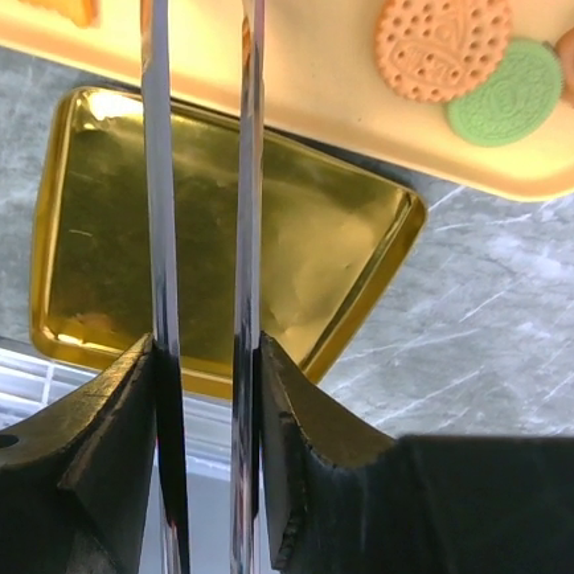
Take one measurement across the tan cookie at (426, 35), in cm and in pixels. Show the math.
Physical size ≈ 4.7 cm
Edges: (376, 35), (509, 35)
Size in pixels = 509 − 376 = 133 px
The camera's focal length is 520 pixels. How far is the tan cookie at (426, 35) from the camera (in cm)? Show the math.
Depth = focal length × physical size ÷ size in pixels = 520 × 4.7 ÷ 133 = 18.4 cm
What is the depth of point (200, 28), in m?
0.203
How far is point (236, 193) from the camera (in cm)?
25.3
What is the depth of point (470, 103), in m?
0.212
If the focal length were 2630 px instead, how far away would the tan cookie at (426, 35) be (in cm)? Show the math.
Depth = focal length × physical size ÷ size in pixels = 2630 × 4.7 ÷ 133 = 92.9 cm
